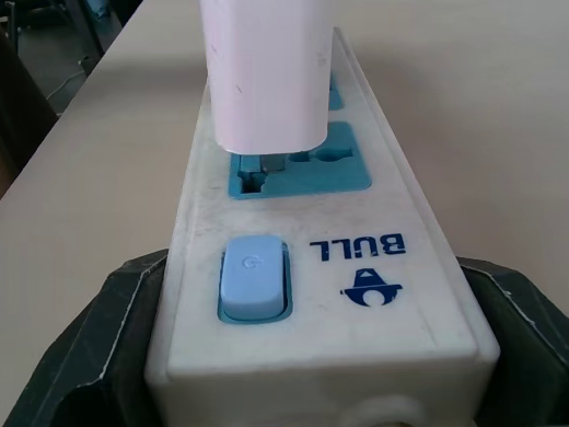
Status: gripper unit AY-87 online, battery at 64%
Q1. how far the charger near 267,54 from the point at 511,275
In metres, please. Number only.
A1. 0.056

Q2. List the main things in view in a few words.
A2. Power strip, white plug-in adapter, table, dark gripper fingers

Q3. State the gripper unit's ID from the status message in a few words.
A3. Gripper unit AY-87

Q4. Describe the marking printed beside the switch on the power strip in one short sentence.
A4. It has the word BULL in dark blue, upside down in this view, with a simple dark blue logo next to it.

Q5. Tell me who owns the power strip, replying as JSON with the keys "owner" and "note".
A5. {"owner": null, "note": "The photo can't show who owns the power strip."}

